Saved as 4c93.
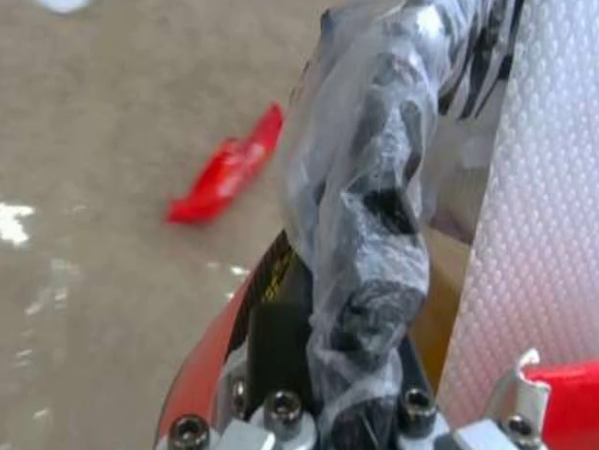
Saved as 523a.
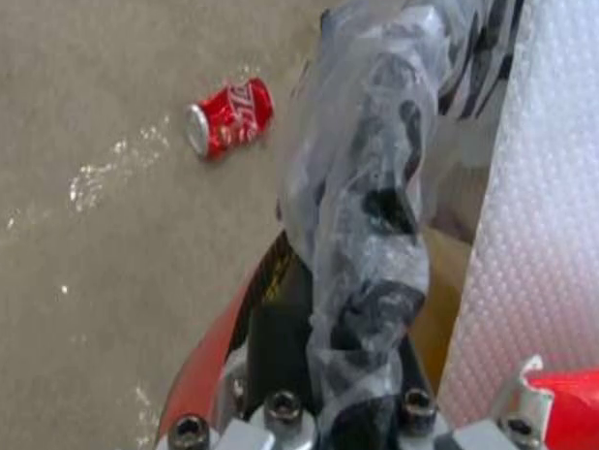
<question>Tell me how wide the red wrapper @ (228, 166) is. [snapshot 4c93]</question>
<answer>5.9 centimetres</answer>
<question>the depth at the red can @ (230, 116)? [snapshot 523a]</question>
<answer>65.3 centimetres</answer>
